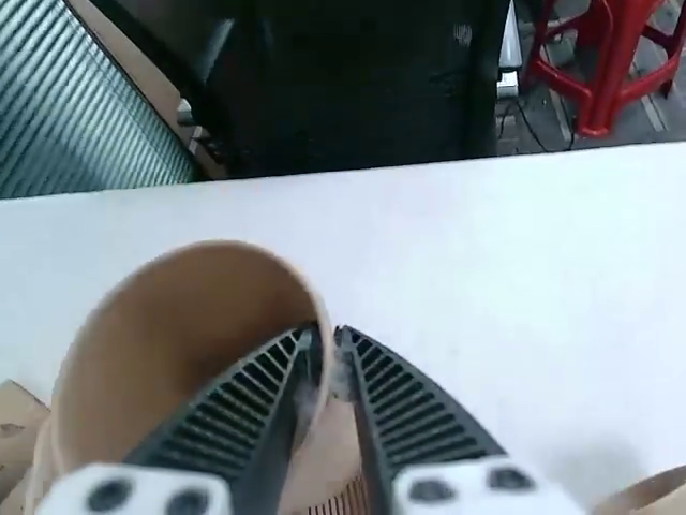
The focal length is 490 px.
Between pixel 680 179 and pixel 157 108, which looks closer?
pixel 680 179

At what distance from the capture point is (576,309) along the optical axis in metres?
0.357

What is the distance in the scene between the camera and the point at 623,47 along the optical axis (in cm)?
100.4

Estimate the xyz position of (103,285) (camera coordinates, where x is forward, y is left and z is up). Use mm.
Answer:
(465, 222, -34)

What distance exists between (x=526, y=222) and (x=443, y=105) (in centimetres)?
27.3

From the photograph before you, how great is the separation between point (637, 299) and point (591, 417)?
94mm

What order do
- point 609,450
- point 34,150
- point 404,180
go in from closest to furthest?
1. point 609,450
2. point 404,180
3. point 34,150

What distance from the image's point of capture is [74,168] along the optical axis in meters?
0.952

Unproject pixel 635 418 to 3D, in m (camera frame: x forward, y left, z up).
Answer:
(0.315, -0.192, -0.109)

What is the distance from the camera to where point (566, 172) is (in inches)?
16.33

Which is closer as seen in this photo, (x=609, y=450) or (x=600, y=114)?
(x=609, y=450)

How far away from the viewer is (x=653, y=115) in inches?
46.84

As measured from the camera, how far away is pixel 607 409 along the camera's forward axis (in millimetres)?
321

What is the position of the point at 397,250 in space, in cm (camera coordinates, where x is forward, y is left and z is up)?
(41.4, -5.1, 0.0)

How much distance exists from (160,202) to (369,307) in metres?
0.255

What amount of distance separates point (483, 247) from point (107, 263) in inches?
13.94

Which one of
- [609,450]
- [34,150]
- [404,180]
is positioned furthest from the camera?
[34,150]

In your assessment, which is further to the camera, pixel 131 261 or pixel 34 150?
pixel 34 150

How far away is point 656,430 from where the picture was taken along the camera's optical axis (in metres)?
0.309

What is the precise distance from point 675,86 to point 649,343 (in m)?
1.185

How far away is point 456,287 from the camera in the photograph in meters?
0.386

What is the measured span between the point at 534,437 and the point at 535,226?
0.535 ft

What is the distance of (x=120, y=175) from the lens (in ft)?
3.505
